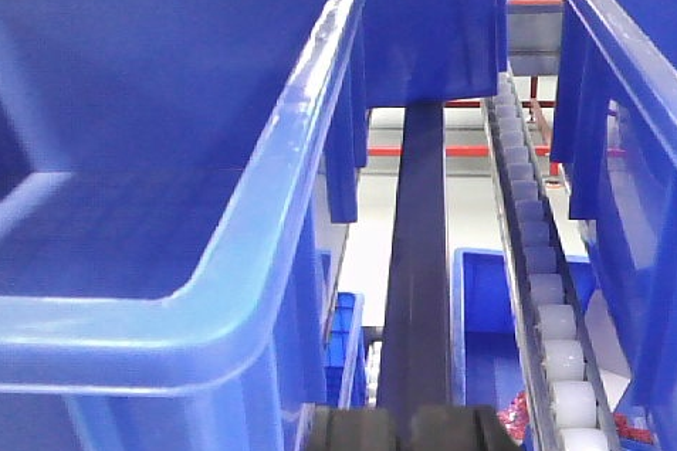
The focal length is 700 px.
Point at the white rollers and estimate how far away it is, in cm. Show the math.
Position in the image: (571, 407)
Edge pixels: (552, 404), (595, 404)
Apparent size = 595 - 552 = 43 px
Physical size ≈ 2.3 cm
Distance = focal length * physical size / apparent size = 700 * 2.3 / 43 = 37.4 cm
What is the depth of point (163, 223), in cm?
54.2
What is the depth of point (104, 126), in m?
0.602
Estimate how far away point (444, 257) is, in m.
0.455
